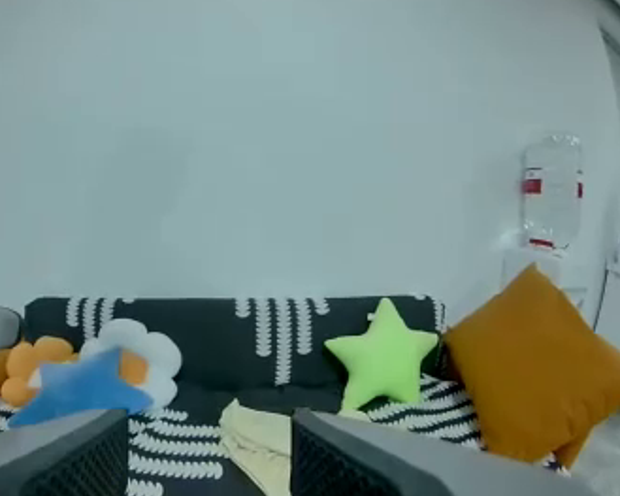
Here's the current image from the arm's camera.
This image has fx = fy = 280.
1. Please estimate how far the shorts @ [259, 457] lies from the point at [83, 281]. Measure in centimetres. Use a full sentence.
The shorts @ [259, 457] and the point at [83, 281] sit about 78.9cm from each other.
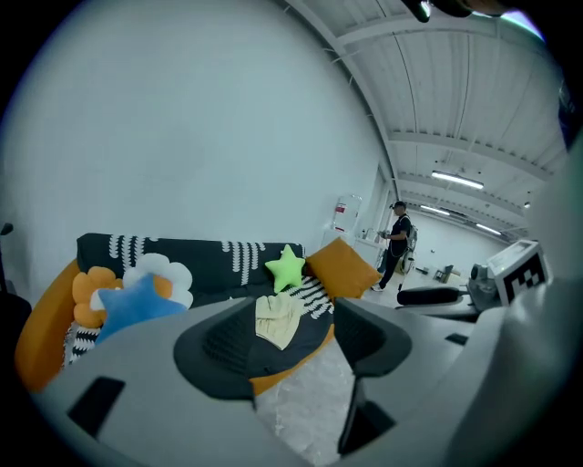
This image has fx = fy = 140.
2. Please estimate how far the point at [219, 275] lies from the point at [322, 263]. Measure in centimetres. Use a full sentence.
The point at [219, 275] and the point at [322, 263] sit about 75.6cm from each other.
